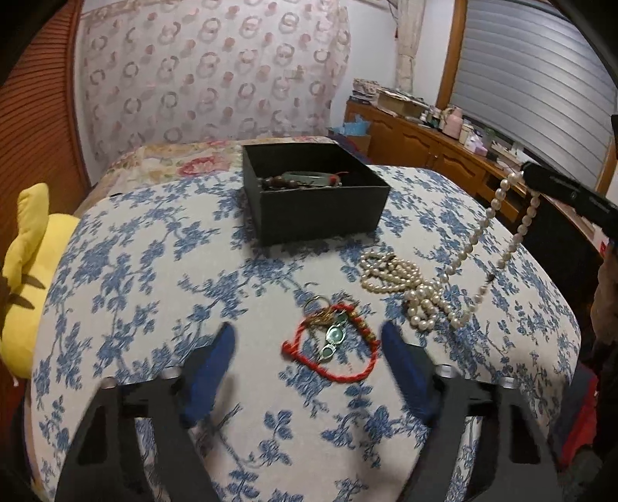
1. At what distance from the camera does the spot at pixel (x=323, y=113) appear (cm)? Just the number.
189.9
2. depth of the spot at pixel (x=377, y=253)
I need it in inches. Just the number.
8.8
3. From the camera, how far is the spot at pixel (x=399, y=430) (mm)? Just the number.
115
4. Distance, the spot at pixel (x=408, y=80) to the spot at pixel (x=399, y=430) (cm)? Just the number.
238.0
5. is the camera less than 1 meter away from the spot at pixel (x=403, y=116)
no
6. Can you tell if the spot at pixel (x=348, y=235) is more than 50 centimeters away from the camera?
no
